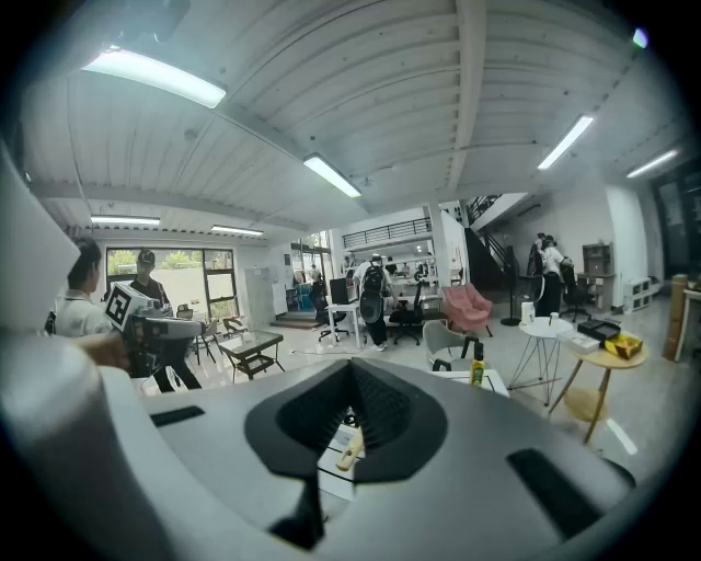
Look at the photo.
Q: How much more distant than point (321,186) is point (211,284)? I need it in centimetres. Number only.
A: 119
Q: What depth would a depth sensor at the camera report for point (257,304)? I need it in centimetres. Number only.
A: 447
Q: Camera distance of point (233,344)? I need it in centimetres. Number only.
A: 162
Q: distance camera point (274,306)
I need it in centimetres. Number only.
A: 493
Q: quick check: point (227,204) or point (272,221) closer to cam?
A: point (227,204)
